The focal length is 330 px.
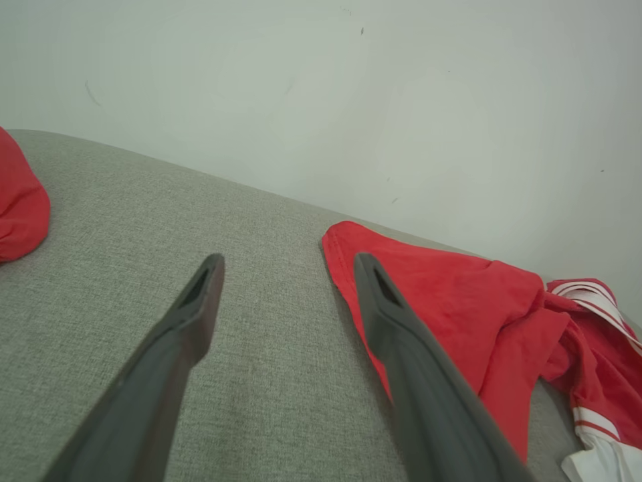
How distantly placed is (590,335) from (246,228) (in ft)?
1.049

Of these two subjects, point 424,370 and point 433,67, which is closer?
point 424,370

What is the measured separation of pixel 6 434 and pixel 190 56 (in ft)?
1.619

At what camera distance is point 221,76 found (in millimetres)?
475

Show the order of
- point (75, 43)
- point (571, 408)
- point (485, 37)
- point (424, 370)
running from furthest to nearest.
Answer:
point (485, 37), point (75, 43), point (571, 408), point (424, 370)

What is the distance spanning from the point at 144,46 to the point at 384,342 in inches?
21.44

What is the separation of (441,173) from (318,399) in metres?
0.517

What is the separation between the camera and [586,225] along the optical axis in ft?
2.343

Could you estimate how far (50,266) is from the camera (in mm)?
185

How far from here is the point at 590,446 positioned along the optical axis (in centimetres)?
24.4

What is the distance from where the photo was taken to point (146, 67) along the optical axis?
45.2 centimetres

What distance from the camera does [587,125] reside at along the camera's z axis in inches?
23.98

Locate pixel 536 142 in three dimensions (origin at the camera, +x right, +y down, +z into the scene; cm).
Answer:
(37.8, -17.4, 61.1)

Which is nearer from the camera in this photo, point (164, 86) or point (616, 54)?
point (164, 86)

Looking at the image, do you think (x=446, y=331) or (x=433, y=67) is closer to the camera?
(x=446, y=331)

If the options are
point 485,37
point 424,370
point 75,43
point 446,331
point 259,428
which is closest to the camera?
point 424,370

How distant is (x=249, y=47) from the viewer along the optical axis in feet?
1.524

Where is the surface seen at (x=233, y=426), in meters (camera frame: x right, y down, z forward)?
(-0.044, 0.093, 0.161)

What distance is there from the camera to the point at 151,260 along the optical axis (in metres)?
0.222

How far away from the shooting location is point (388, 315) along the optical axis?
8.0cm

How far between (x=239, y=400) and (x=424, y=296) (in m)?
0.160

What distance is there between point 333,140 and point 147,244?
1.281ft

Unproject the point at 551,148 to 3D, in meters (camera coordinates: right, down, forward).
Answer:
(0.410, -0.165, 0.621)
